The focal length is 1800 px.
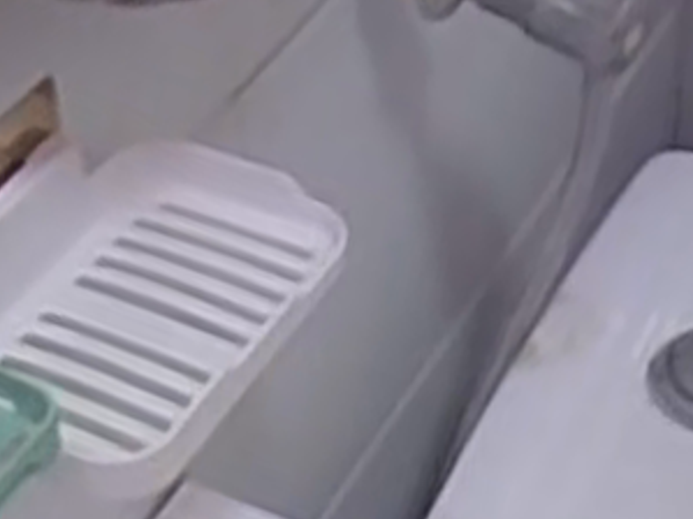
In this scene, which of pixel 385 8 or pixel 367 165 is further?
pixel 367 165

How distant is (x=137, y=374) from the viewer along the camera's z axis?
57.0cm

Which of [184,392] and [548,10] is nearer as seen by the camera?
[184,392]

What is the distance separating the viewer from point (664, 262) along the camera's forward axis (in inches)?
40.56

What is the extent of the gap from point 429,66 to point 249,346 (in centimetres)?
34.6

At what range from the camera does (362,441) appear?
41.46 inches

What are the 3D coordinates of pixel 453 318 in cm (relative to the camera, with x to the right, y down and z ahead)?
(6.2, 3.4, 105.0)

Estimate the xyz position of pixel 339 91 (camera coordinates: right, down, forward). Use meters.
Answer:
(-0.004, -0.082, 0.887)

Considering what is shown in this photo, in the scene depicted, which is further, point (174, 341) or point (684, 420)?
point (684, 420)

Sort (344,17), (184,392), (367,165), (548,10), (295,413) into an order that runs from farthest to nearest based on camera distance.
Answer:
(295,413) → (367,165) → (344,17) → (548,10) → (184,392)

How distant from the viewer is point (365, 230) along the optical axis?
3.189ft

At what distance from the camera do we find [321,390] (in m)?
1.033

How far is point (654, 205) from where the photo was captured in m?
1.022

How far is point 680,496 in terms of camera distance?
840 millimetres

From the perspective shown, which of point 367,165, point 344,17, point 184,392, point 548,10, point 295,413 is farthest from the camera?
point 295,413

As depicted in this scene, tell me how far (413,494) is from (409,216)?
187 millimetres

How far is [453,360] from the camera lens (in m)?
1.064

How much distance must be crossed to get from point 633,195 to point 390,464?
0.210 metres

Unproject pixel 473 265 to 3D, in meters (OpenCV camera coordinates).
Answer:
(0.072, 0.003, 1.027)

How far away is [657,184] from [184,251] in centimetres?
46.4

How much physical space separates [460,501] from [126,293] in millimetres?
276

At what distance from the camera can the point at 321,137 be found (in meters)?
0.910

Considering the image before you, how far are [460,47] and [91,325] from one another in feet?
1.158
